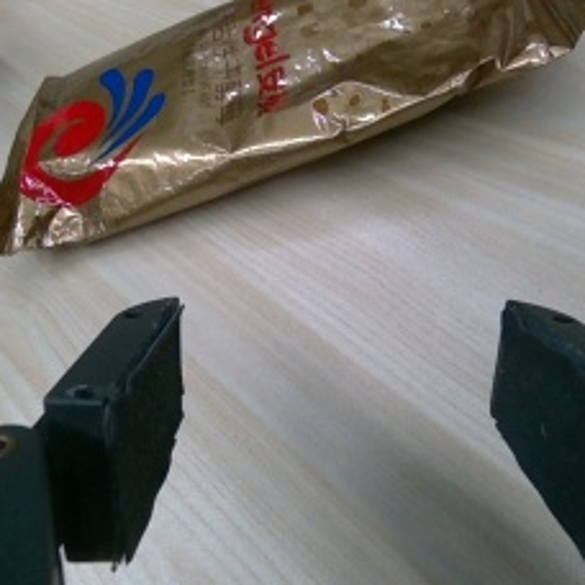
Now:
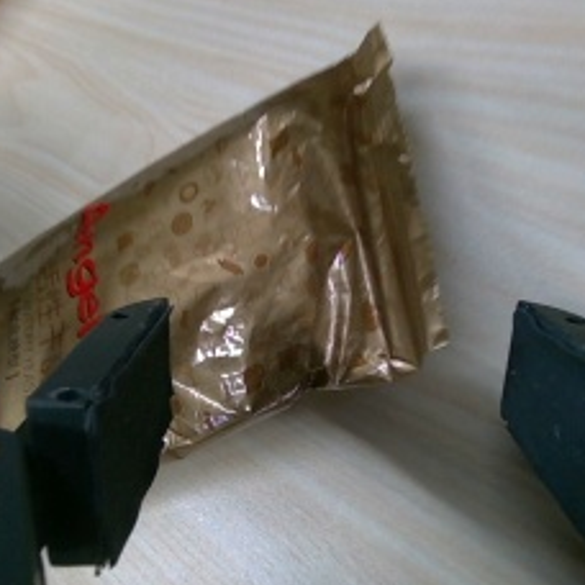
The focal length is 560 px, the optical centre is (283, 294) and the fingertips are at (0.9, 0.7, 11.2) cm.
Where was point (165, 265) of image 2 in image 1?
[342, 25]
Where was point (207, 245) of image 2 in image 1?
[380, 14]
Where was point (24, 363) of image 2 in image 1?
[199, 84]
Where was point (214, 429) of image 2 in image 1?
[394, 110]
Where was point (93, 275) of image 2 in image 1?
[272, 30]
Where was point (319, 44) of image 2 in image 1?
out of view
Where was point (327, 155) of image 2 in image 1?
out of view
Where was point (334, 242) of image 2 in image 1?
[497, 0]
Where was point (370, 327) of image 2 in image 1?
[532, 31]
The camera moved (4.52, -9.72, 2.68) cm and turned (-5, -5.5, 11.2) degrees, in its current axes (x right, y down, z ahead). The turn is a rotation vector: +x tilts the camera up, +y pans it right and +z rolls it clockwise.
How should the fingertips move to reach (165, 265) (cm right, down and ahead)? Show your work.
In image 1: (342, 25)
Lens distortion: small
With the camera's turn undone = (342, 25) rotated by (5, 5.5, -11.2) degrees = (339, -53)
Shift in y = -53 − 265 = -318 px
Pixels from centre = -53 − 294 = -347 px
Depth = (focal length × move down − pixels from centre × move ahead) ÷ shift = (560 × (-9.72) − (-347) × 2.68) ÷ (-318) = (-5443.2 − (-929.96)) ÷ (-318) = -4513.24 ÷ (-318) = 14.2 cm
Right of the camera = (x − centre x) × depth ÷ focal length = (165 − 283) × 14.2 ÷ 560 = -3.0 cm
Down from the camera = (y − centre y) × depth ÷ focal length = (265 − 294) × 14.2 ÷ 560 = -0.7 cm
From the fingertips = (right, down, depth) − fingertips = (-3.0, -0.7, 14.2) − (0.9, 0.7, 11.2) = (-3.9, -1.4, 3.0) cm
Between the fingers? no
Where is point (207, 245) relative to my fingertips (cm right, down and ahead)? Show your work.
In image 1: (380, 14)
Lens distortion: small
With the camera's turn undone = (380, 14) rotated by (5, 5.5, -11.2) degrees = (377, -76)
Shift in y = -76 − 245 = -321 px
Pixels from centre = -76 − 294 = -370 px
Depth = (focal length × move down − pixels from centre × move ahead) ÷ shift = (560 × (-9.72) − (-370) × 2.68) ÷ (-321) = (-5443.2 − (-991.6)) ÷ (-321) = -4451.6 ÷ (-321) = 13.9 cm
Right of the camera = (x − centre x) × depth ÷ focal length = (207 − 283) × 13.9 ÷ 560 = -1.9 cm
Down from the camera = (y − centre y) × depth ÷ focal length = (245 − 294) × 13.9 ÷ 560 = -1.2 cm
From the fingertips = (right, down, depth) − fingertips = (-1.9, -1.2, 13.9) − (0.9, 0.7, 11.2) = (-2.8, -1.9, 2.7) cm
Between the fingers? no
